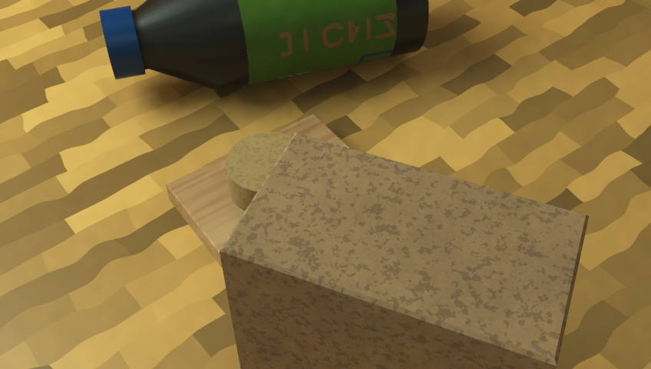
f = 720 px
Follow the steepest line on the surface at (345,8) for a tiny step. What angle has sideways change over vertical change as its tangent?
30 degrees
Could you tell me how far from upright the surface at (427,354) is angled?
0 degrees
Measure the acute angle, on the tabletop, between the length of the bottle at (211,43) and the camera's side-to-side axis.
17 degrees
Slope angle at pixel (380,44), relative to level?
78 degrees
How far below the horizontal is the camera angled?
47 degrees
